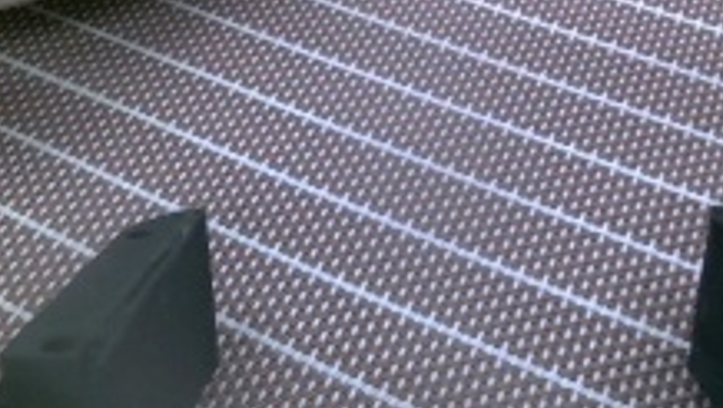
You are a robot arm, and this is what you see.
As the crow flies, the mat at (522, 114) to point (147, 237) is 3 in.
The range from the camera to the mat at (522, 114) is 5 in.
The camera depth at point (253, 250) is 4 in.
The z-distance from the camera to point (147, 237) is 3 in.
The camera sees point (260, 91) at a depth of 5 in.
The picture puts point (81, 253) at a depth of 5 in.
